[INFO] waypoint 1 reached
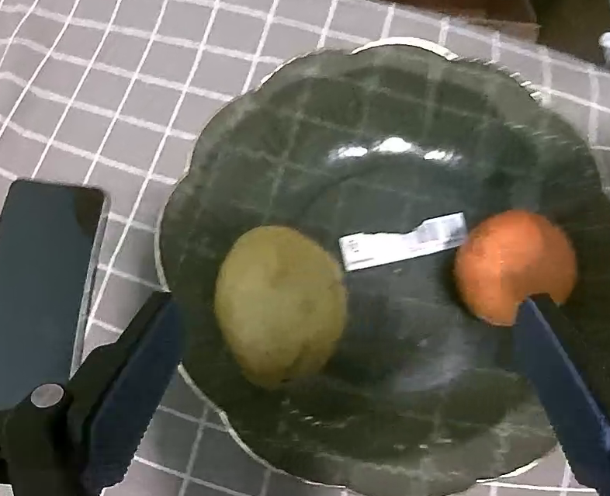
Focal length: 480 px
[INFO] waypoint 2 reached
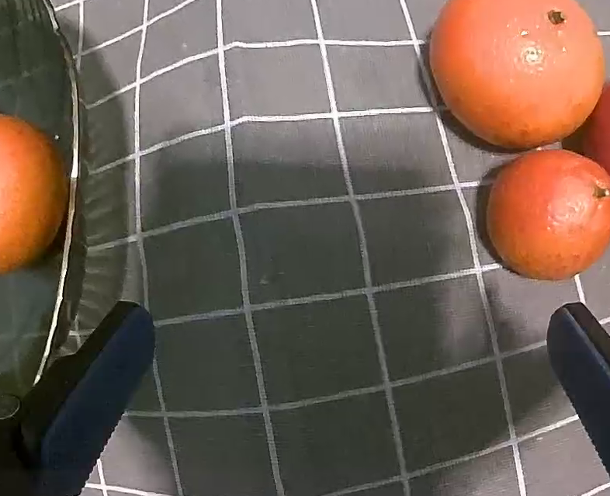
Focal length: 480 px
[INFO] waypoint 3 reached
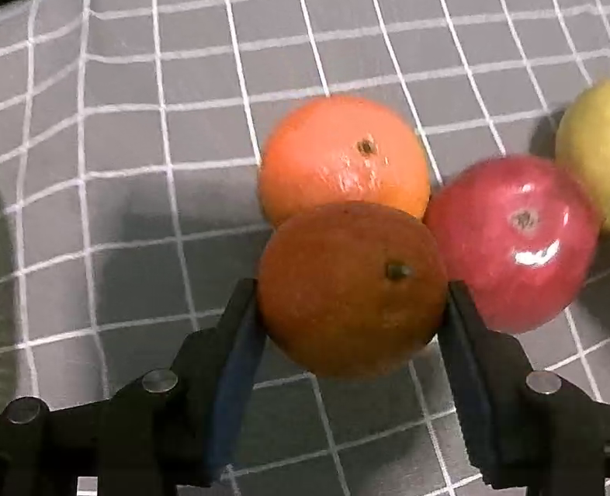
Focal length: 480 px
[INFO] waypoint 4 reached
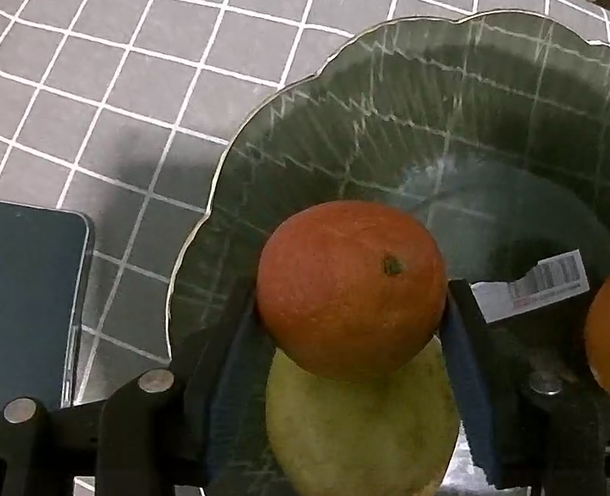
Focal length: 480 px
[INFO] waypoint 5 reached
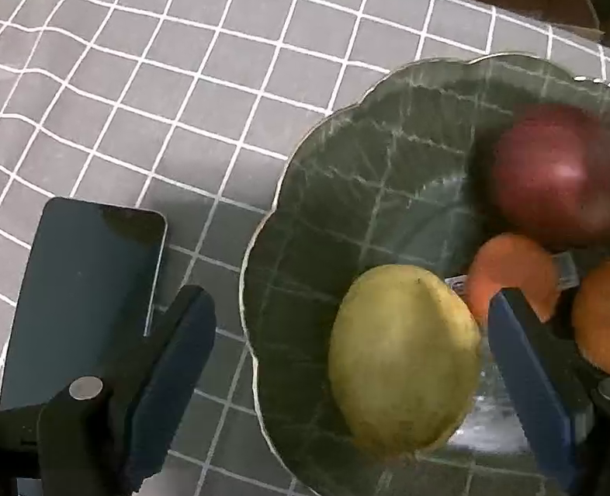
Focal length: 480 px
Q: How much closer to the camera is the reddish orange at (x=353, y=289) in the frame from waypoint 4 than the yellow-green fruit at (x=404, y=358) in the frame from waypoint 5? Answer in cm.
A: 7.0
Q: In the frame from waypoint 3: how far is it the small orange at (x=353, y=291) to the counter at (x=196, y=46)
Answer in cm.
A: 18.2
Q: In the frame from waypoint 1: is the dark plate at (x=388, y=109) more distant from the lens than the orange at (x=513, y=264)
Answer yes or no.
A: yes
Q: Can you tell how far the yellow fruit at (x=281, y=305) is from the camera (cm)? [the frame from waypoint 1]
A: 20.4
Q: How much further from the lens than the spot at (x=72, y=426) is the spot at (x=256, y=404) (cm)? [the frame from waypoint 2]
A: 7.2
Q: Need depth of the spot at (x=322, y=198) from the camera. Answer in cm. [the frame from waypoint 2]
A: 16.1
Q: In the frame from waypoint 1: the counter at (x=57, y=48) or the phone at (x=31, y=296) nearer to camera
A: phone
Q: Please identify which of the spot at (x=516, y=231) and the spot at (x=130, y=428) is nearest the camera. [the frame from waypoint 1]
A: spot at (x=130, y=428)
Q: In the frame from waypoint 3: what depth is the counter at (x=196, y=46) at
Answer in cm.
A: 22.4
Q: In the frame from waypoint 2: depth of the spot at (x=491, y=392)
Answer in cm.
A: 15.1
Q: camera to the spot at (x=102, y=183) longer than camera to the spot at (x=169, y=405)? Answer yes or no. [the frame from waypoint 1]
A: yes
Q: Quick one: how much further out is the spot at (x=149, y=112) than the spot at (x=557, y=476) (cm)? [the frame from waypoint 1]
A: 7.7
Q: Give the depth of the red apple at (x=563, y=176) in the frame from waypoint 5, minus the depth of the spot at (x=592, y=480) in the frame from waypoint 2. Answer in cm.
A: 3.7
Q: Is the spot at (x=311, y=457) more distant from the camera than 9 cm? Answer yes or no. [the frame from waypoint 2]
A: yes
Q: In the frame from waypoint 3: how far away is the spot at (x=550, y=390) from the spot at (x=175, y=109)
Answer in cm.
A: 19.6
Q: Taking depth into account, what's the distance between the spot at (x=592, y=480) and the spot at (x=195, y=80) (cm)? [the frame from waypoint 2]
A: 21.6
